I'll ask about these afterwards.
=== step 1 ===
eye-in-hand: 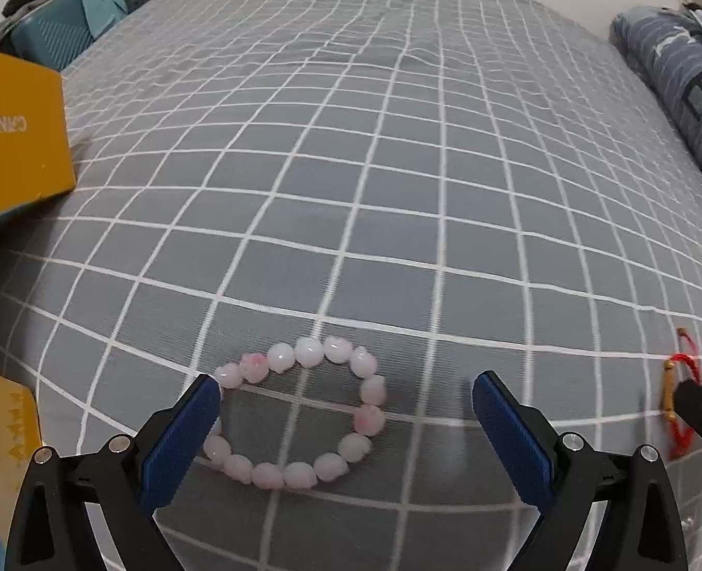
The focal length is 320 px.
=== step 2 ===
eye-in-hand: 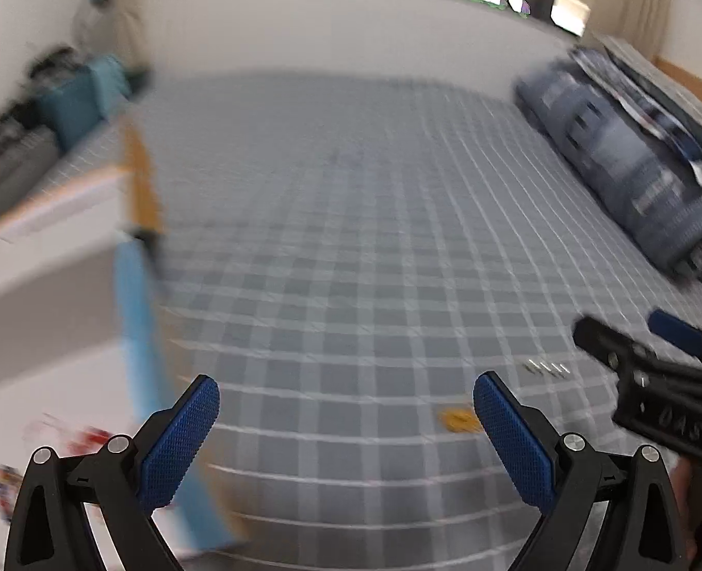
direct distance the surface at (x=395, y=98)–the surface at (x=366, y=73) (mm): 206
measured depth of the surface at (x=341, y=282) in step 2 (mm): 356
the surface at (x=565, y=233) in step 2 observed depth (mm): 499
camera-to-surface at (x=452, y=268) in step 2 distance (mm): 390
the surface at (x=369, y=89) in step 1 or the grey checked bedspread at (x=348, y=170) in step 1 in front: grey checked bedspread at (x=348, y=170) in step 1
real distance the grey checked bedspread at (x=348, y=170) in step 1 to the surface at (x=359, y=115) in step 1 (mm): 74
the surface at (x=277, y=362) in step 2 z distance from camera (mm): 276
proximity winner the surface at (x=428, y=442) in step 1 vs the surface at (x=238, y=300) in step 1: surface at (x=428, y=442) in step 1
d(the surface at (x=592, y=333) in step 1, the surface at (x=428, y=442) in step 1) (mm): 113
